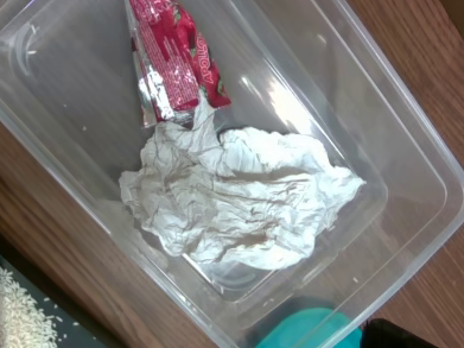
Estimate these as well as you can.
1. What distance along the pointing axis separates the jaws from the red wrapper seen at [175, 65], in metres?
0.214
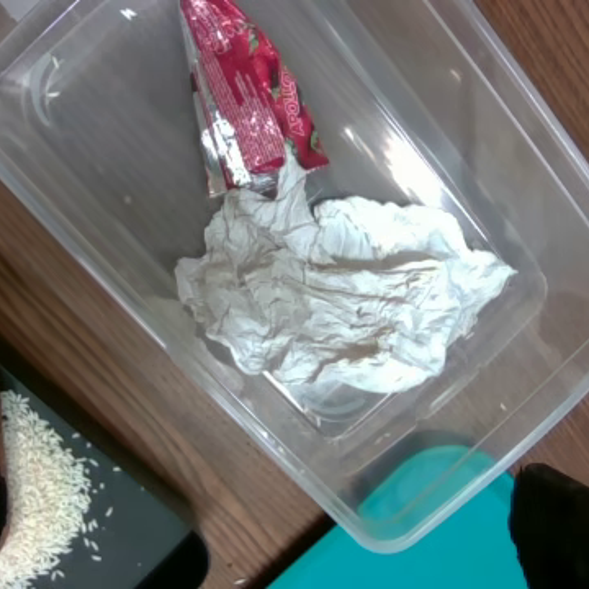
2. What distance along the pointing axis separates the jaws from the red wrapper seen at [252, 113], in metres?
0.214
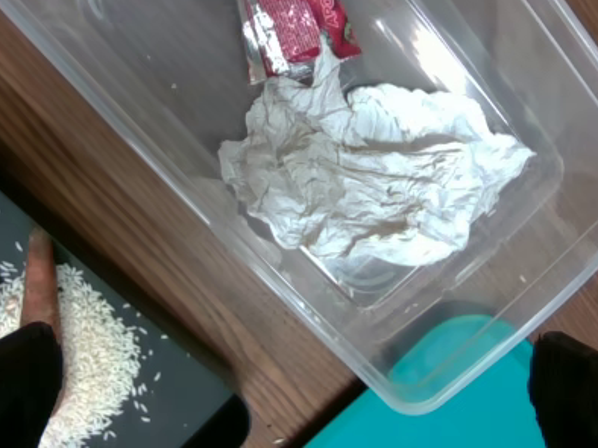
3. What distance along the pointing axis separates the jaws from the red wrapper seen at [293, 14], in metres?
0.213
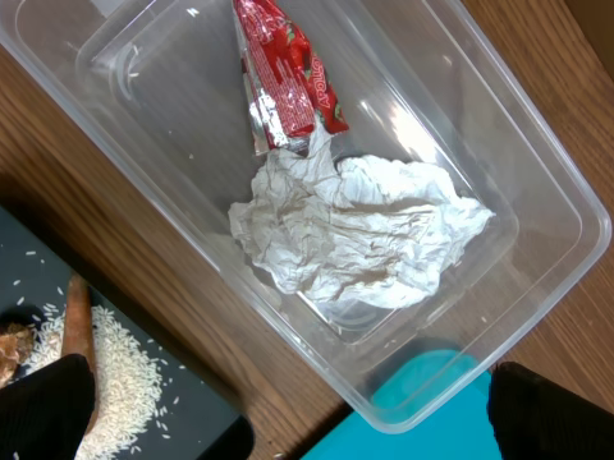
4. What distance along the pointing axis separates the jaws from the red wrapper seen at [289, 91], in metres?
0.213
